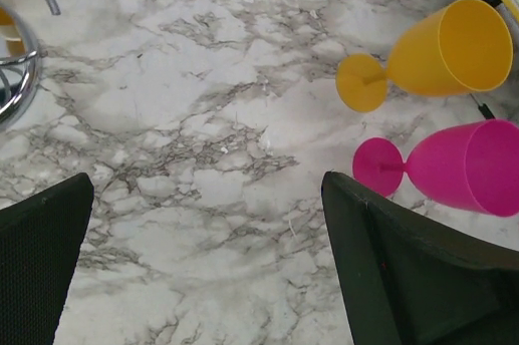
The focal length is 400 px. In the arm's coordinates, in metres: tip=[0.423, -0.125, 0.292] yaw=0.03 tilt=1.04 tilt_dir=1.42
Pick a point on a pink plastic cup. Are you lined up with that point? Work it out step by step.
Pink plastic cup: pixel (478, 166)
Where the gripper would land if it went straight down: (142, 186)
Offset right in the image ≈ 0.315 m
Offset up in the image ≈ 0.016 m
Image right, in the arm's axes = (cos(yaw), sin(yaw)) = (cos(0.03), sin(0.03)) = (1.000, 0.030)
Image up, in the arm's axes = (-sin(yaw), cos(yaw)) = (-0.030, 1.000)
Move = offset right × image right + offset up × image up = 0.315 × (1.000, 0.030) + 0.016 × (-0.030, 1.000) = (0.315, 0.025) m
Goal = tip + move = (0.423, -0.125) + (0.315, 0.025) = (0.738, -0.100) m
Distance to move = √(0.315² + 0.025²) = 0.316 m
Lined up (within 0.02 m)? 0.316 ≥ 0.02, so no
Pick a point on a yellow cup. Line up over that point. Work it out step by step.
Yellow cup: pixel (454, 52)
Where the gripper would land if it went straight down: (142, 186)
Offset right in the image ≈ 0.285 m
Offset up in the image ≈ 0.127 m
Image right, in the arm's axes = (cos(yaw), sin(yaw)) = (cos(0.03), sin(0.03)) = (1.000, 0.030)
Image up, in the arm's axes = (-sin(yaw), cos(yaw)) = (-0.030, 1.000)
Move = offset right × image right + offset up × image up = 0.285 × (1.000, 0.030) + 0.127 × (-0.030, 1.000) = (0.281, 0.136) m
Goal = tip + move = (0.423, -0.125) + (0.281, 0.136) = (0.704, 0.011) m
Distance to move = √(0.281² + 0.136²) = 0.312 m
Lined up already (within 0.02 m)? 0.312 ≥ 0.02, so no
